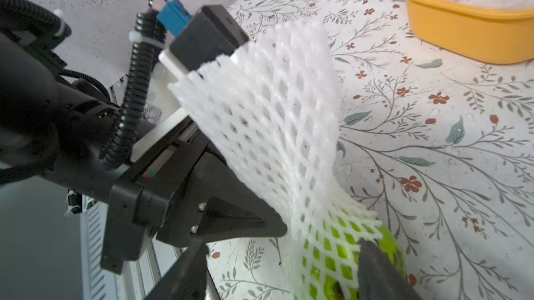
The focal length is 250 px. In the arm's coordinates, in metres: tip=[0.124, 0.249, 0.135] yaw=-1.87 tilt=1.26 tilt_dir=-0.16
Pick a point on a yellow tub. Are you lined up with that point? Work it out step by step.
Yellow tub: pixel (497, 37)
Where the gripper would land if lowered straight down: (317, 281)
Error right in the picture ~ 0.174 m
Error up in the picture ~ 0.177 m
Picture right, in the arm's axes = (cos(yaw), sin(yaw)) = (cos(-1.87), sin(-1.87)) = (-0.295, -0.956)
Picture up, in the arm's axes = (-sin(yaw), cos(yaw)) = (0.956, -0.295)
Move = error right * picture right + error up * picture up = 0.174 * (-0.295, -0.956) + 0.177 * (0.956, -0.295) = (0.118, -0.219) m
Target = tip + move = (0.124, 0.249) + (0.118, -0.219) = (0.242, 0.030) m
Distance to move = sqrt(0.118**2 + (-0.219)**2) = 0.249 m
Lined up (within 0.02 m)? 0.249 >= 0.02, so no
